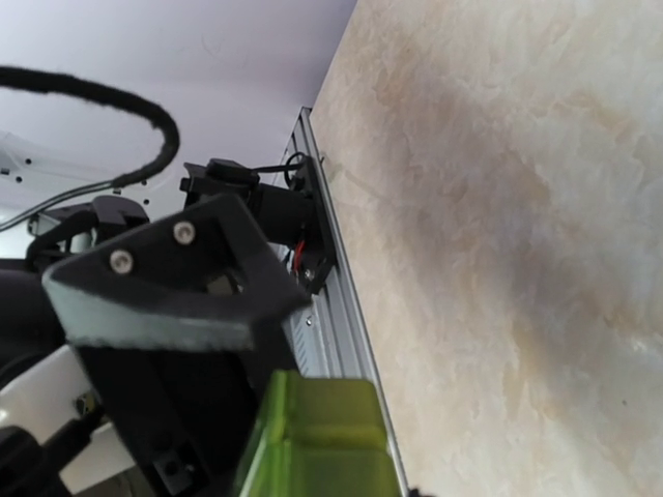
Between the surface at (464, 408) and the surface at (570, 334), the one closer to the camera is the surface at (570, 334).
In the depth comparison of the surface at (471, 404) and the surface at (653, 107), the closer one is the surface at (653, 107).
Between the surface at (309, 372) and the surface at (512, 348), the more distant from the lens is the surface at (309, 372).
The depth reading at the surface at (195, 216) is 15.3 centimeters.
